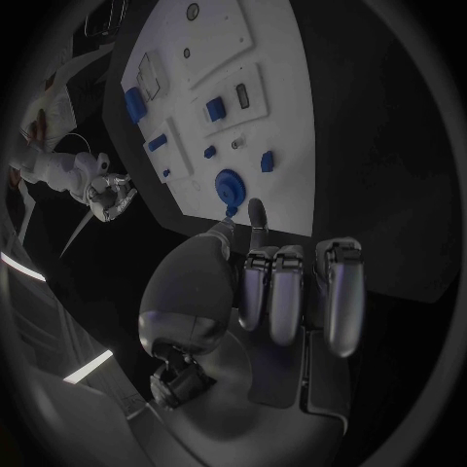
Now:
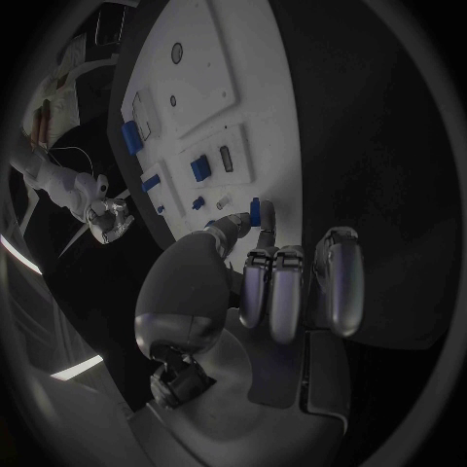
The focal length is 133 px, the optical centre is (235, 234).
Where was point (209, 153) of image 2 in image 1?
[225, 93]
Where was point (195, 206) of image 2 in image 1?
[206, 155]
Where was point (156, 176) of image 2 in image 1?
[162, 136]
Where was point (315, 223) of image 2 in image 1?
[328, 151]
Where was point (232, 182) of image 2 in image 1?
[247, 118]
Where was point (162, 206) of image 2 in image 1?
[168, 170]
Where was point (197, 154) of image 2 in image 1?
[212, 97]
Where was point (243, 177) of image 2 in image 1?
[259, 111]
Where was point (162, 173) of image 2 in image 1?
[170, 130]
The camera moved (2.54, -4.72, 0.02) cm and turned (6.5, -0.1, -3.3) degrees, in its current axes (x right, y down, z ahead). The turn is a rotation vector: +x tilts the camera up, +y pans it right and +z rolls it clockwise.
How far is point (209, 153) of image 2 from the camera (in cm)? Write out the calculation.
In image 1: (225, 93)
Lens distortion: too large to triangulate
Depth by eye ≈ 14.4 cm
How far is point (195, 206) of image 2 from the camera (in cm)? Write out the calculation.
In image 1: (206, 155)
Lens distortion: too large to triangulate
Depth by eye ≈ 21.1 cm
